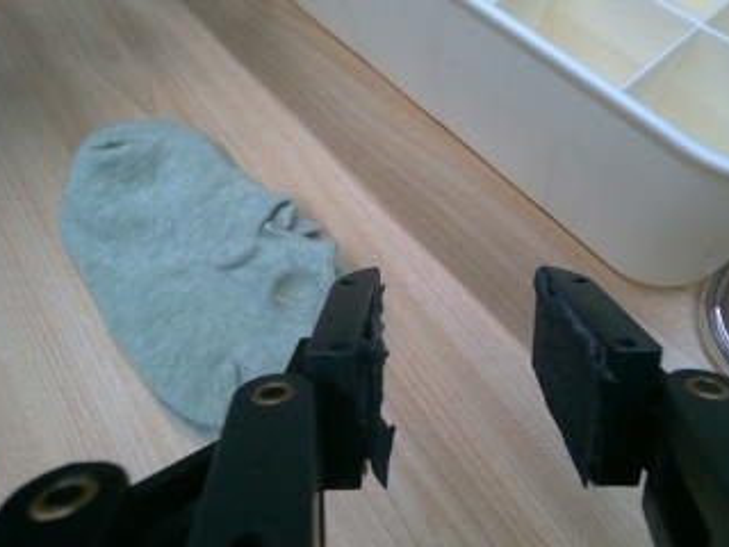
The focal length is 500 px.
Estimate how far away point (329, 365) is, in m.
0.072
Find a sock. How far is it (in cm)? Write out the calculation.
Pixel: (192, 267)
Opposite edges: (109, 329), (256, 183)
Apparent size = sqrt((256 - 109)^2 + (329 - 183)^2) = 207 px
True size ≈ 8.2 cm
Distance = focal length * true size / apparent size = 500 * 8.2 / 207 = 19.8 cm
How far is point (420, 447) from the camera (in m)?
0.161
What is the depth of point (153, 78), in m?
0.247
